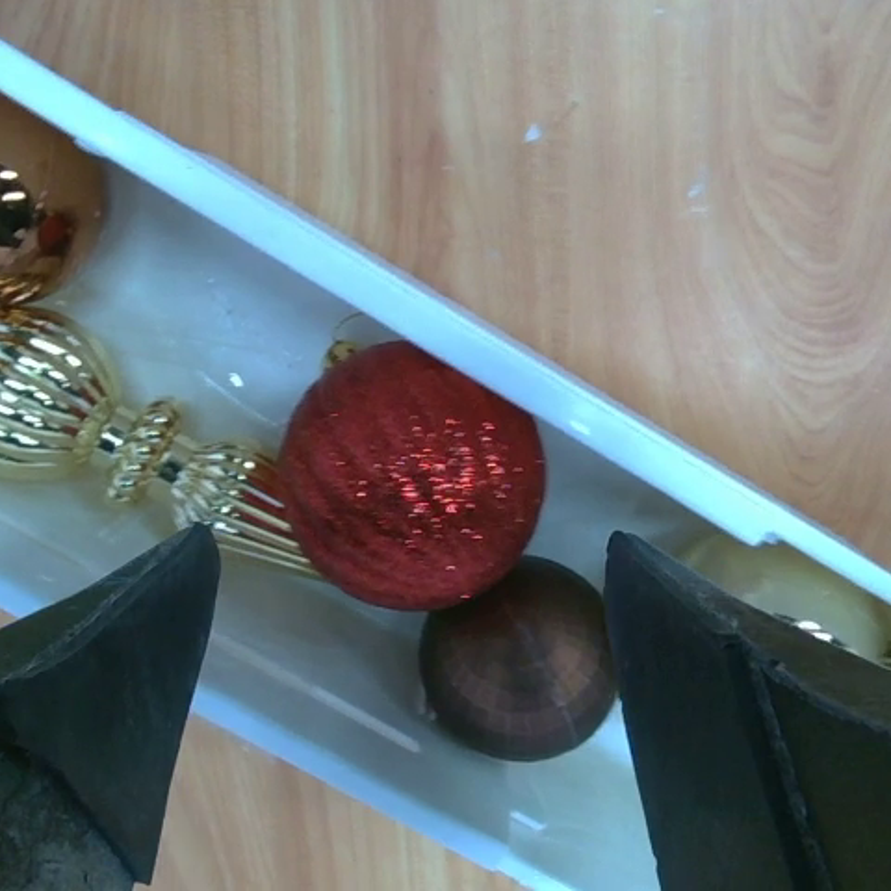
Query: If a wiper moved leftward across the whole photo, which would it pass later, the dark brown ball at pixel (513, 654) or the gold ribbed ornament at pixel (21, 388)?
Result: The gold ribbed ornament
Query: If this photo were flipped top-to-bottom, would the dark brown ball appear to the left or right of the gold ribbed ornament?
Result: Right
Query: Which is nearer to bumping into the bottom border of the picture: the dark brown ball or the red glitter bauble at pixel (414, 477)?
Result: The dark brown ball
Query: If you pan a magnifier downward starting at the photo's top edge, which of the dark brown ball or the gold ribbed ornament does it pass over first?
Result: The gold ribbed ornament
